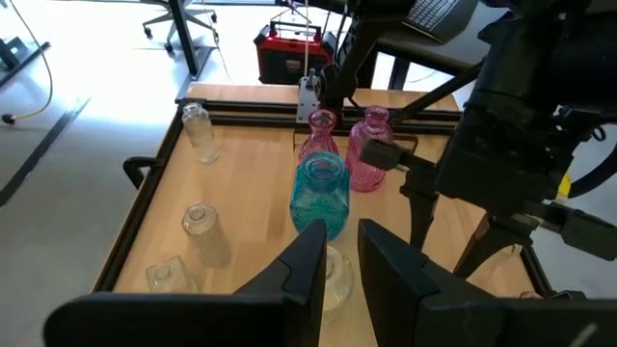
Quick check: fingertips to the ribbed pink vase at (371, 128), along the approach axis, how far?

About 30.7 cm.

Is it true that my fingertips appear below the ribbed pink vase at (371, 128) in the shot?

Yes.

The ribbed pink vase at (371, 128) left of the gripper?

No.

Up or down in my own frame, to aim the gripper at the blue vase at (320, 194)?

Down.

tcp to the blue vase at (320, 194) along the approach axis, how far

About 21.4 cm.

